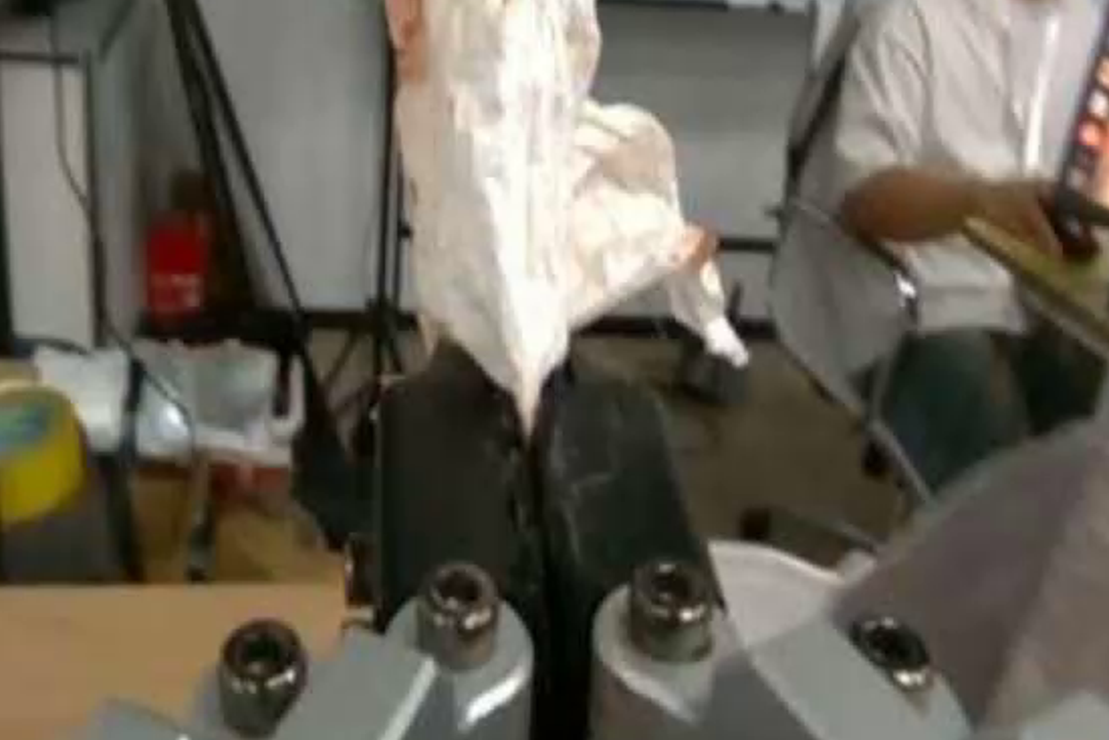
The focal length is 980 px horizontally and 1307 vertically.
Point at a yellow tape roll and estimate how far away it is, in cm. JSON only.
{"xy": [29, 418], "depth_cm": 96.3}
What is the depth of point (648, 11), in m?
2.807
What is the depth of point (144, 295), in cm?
258.0
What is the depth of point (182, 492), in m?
1.787
